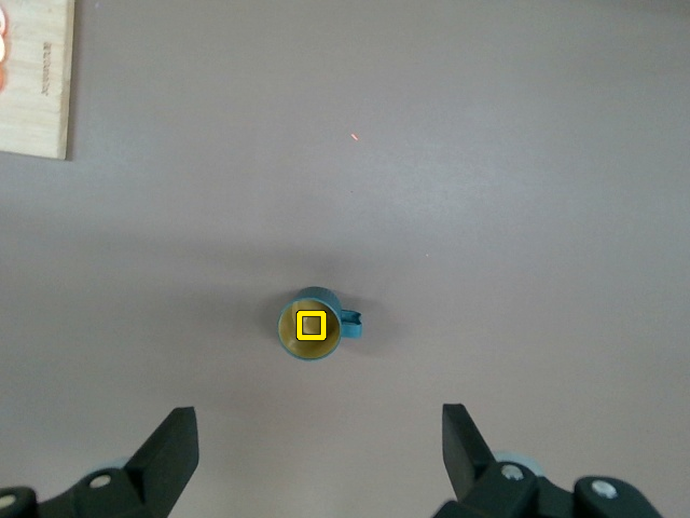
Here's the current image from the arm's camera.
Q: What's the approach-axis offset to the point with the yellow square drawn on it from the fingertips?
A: Still 0.418 m.
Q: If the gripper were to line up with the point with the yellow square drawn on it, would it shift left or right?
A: Pretty sure it's left.
